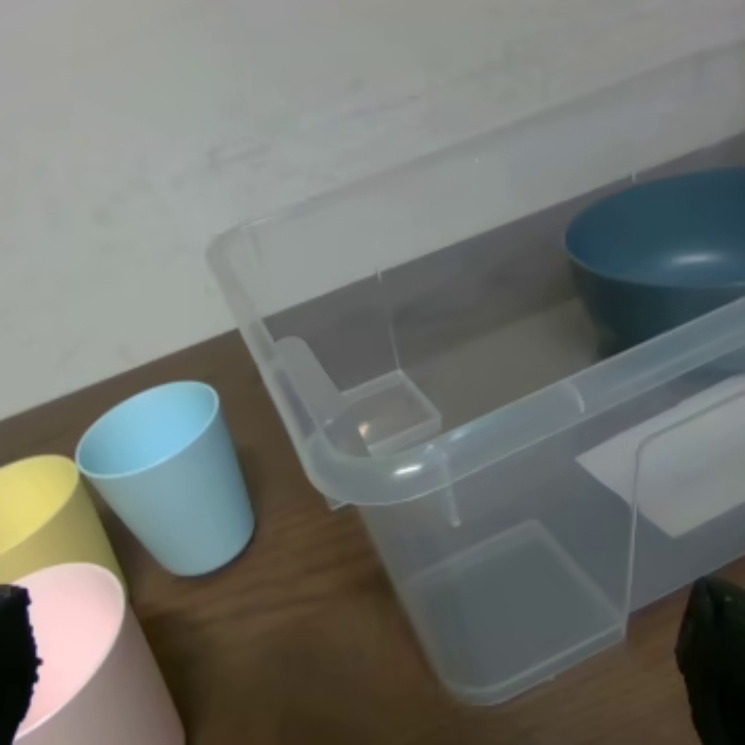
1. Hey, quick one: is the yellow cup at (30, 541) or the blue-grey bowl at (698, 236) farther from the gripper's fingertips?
blue-grey bowl
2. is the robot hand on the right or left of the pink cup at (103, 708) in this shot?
right
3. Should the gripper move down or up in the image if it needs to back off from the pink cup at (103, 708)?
up
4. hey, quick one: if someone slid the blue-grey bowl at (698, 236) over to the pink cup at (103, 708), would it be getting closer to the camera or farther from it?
closer
